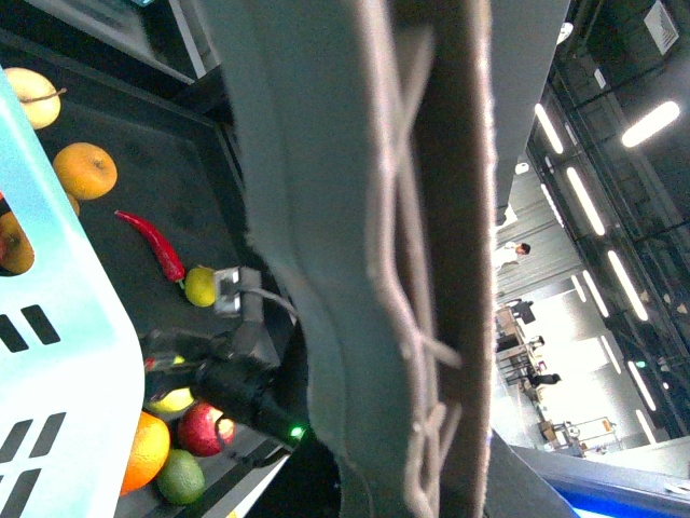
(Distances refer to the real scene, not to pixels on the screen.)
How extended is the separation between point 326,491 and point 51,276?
199 millimetres

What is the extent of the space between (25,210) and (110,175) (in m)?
0.46

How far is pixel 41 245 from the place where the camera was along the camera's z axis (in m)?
0.20

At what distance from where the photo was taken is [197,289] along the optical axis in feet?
2.34

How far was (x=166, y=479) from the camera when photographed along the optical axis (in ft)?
1.74

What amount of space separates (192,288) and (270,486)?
0.69m

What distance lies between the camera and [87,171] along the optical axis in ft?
1.88

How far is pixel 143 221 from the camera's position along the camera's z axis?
2.252ft

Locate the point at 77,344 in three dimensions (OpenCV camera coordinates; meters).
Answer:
(-0.136, 0.041, 0.216)

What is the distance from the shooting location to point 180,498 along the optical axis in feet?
1.77

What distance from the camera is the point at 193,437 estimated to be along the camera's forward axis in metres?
0.57

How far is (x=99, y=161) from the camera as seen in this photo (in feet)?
1.93

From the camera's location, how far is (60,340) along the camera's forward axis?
0.22m

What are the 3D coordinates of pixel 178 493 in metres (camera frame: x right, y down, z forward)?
(-0.208, 0.287, 0.534)

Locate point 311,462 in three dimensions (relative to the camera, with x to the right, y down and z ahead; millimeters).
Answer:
(-5, 31, 67)
